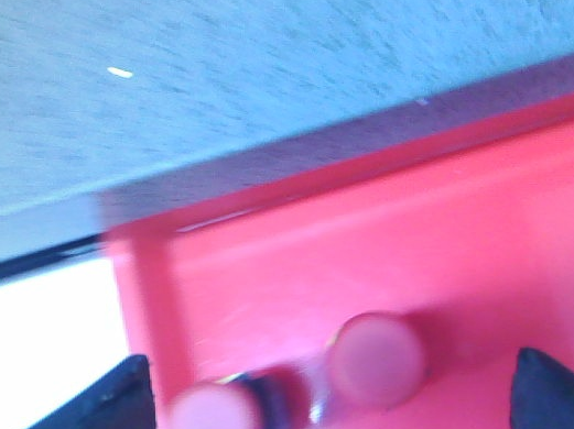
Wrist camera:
**Which way, and how far, should the hand shift sideways to be centered on the red tray @ [541, 237]?
A) 107 mm to the right
B) 107 mm to the left**
A

**How far in front of the end effector tip, along its axis, is the red tray @ [541, 237]?
A) 104 mm
B) 62 mm
C) 295 mm
D) 175 mm**
D

